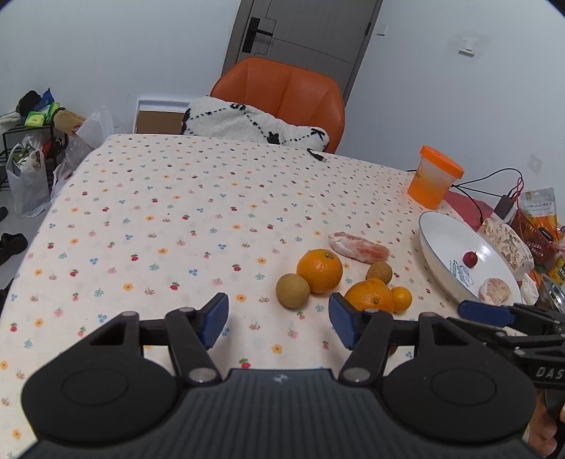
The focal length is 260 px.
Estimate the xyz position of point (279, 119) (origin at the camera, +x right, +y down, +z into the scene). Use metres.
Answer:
(0.000, -0.389, 0.819)

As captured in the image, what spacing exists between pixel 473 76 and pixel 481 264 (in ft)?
3.335

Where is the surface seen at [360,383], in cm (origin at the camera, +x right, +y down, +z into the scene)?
(2.0, 3.8, 5.7)

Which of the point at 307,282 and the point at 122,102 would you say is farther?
the point at 122,102

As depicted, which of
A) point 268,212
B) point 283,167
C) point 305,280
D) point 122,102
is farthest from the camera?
point 122,102

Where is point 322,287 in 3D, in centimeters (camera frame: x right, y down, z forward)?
(3.5, 4.2, 21.0)

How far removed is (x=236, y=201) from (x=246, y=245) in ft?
0.241

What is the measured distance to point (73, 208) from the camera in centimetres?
21.3

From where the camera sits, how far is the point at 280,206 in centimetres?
31.9

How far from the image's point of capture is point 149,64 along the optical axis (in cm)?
116.0

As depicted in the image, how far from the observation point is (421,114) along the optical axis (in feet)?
3.583

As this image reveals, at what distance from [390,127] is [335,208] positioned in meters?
1.255

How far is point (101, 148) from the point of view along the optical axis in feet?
1.042

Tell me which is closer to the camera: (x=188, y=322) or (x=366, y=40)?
(x=188, y=322)

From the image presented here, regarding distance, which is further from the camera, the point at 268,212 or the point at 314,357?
the point at 268,212

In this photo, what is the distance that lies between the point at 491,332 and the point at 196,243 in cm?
24.8

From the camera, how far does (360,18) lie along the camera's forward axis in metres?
1.259

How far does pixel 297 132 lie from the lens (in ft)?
2.655

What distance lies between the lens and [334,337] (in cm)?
19.2

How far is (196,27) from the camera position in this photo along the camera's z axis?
110.2 cm

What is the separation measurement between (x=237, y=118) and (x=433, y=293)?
72.2cm

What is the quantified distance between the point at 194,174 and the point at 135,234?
13.5 cm

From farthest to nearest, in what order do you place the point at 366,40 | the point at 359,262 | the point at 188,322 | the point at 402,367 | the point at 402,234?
the point at 366,40
the point at 402,234
the point at 359,262
the point at 188,322
the point at 402,367
